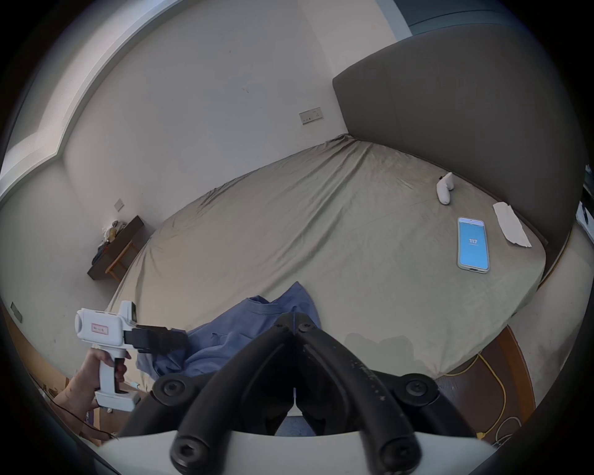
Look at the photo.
how far is it the white controller at (445, 192) to pixel (285, 221)
Answer:
roughly 500 mm
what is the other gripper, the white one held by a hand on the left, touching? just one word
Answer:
cloth
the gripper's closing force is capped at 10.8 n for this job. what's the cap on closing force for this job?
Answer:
the closing force is capped at 10.8 n.
Between pixel (388, 157) and pixel (312, 132), which is nearer the lens?
Answer:
pixel (388, 157)
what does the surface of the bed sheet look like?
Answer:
it's a plain sheet with wrinkles and creases running across it.
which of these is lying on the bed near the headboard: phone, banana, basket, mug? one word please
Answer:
phone
Give me the range from the camera to the white controller at (445, 192).
Answer:
roughly 357 mm
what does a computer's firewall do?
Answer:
filters network traffic to block unwanted connections
